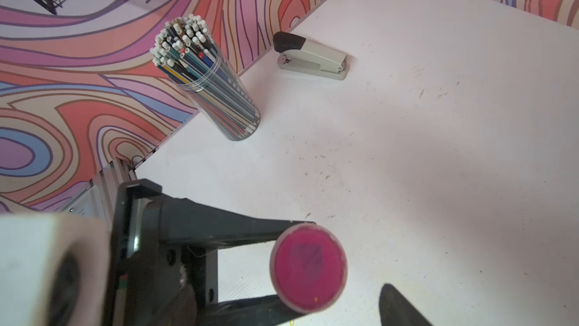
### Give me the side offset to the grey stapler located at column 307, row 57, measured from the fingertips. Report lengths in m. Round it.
0.03 meters to the right

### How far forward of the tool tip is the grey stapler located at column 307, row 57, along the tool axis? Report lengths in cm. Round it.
41 centimeters

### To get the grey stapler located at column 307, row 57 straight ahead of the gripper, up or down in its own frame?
up

